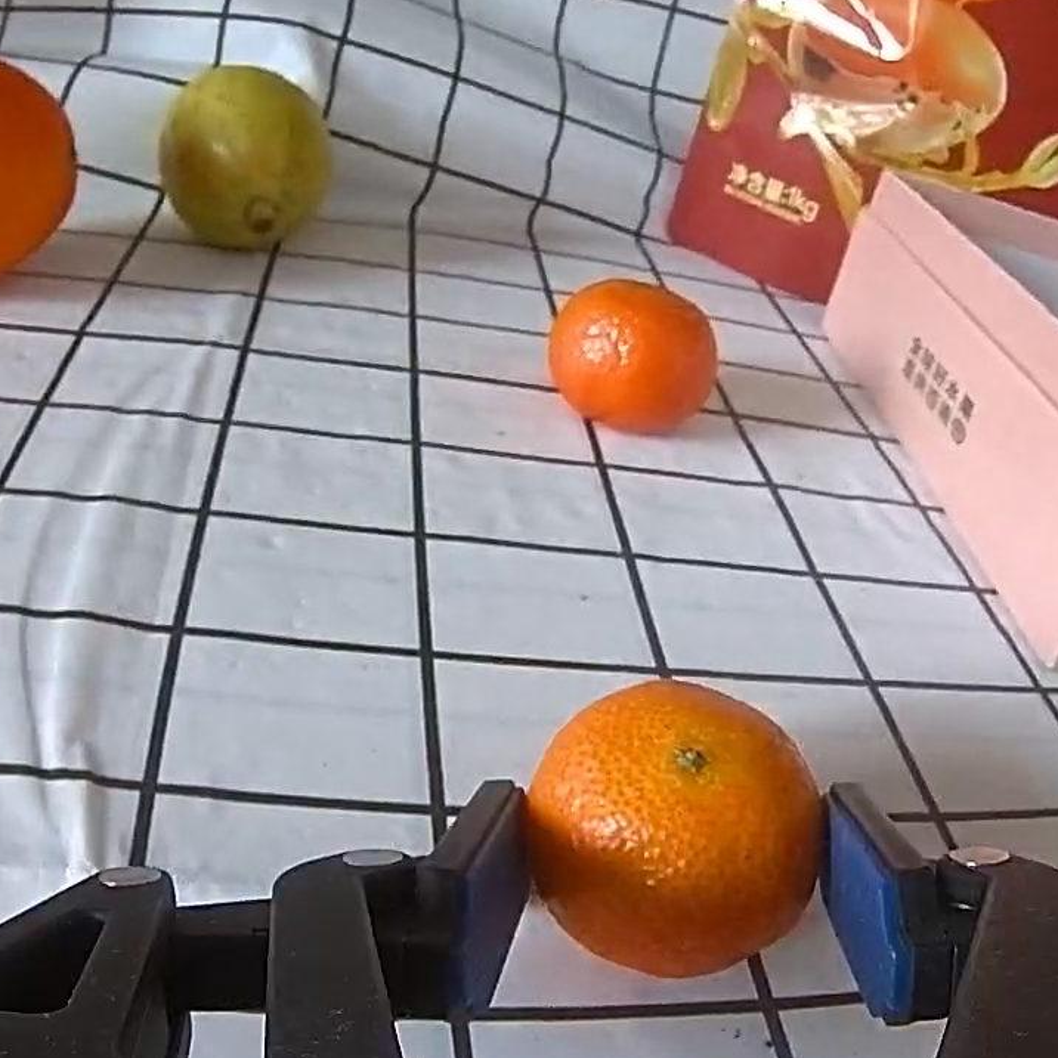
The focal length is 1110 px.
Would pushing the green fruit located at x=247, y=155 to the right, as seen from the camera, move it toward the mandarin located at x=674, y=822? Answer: Yes.
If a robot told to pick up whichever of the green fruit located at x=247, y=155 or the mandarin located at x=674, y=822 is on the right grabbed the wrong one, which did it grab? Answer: The green fruit.
